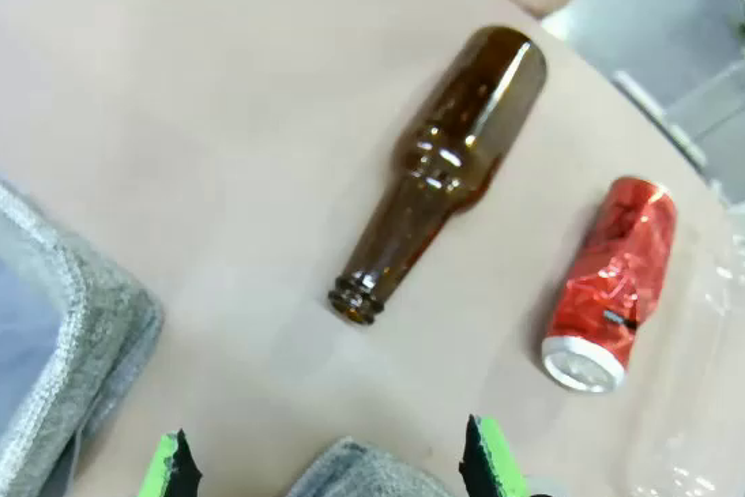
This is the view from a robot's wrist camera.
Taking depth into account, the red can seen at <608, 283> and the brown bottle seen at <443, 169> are 4.3 in apart.
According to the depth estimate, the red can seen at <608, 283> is 9.2 in from the camera.
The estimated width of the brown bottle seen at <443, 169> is 1.8 in.
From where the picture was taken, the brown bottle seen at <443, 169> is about 8.9 in away.
